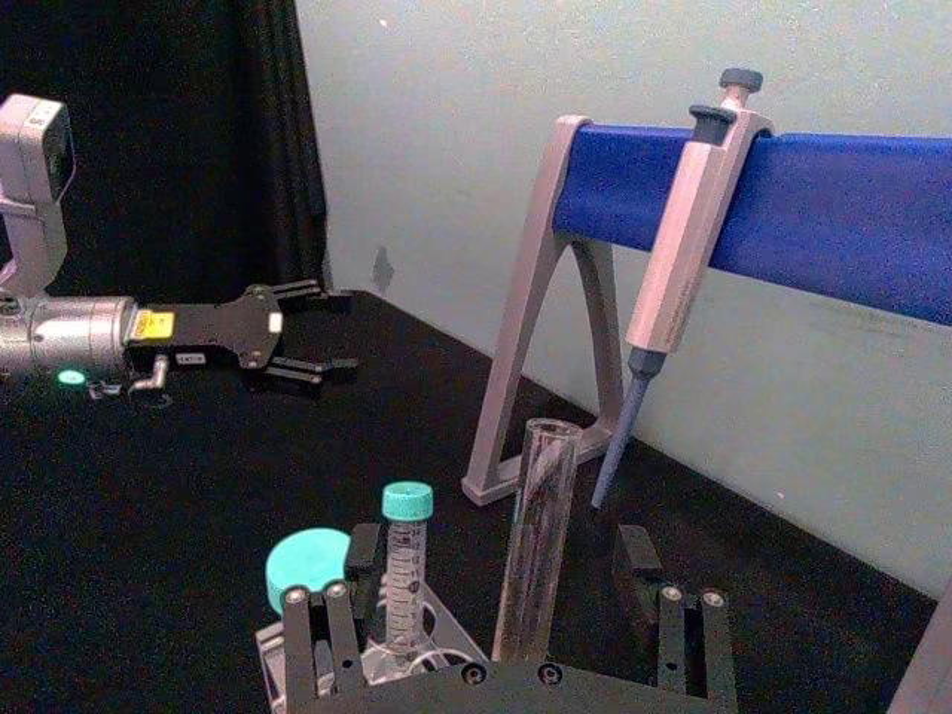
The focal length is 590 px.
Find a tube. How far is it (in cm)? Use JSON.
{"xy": [531, 542], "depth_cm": 18.5}
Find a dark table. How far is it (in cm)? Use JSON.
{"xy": [179, 491], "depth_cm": 44.9}
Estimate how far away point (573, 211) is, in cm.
37.5
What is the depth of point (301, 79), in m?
0.933
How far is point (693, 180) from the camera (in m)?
0.272
